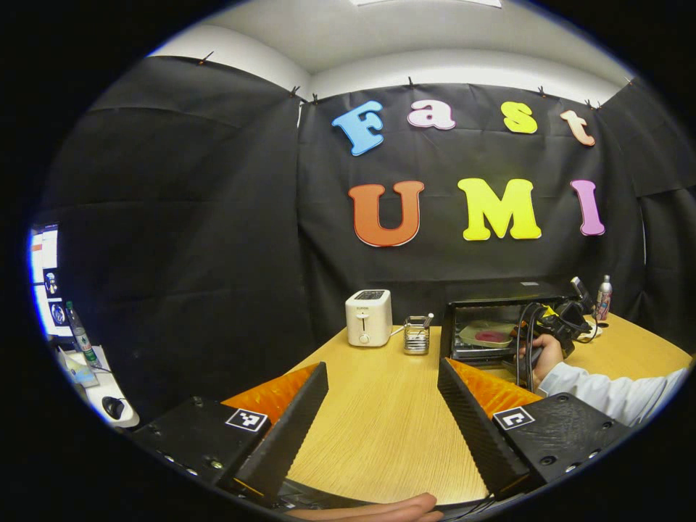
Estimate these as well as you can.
Point column 506, row 127 and the counter seen at column 388, row 442: which is further from the camera? Don't guess: give "null" if it isn't shown. Point column 506, row 127.
How far off is point column 388, row 188 from whoever took this picture, in cm? 89.8 cm.
What's the distance between point column 513, row 358 and point column 206, row 294, in cm? 88.3 cm.
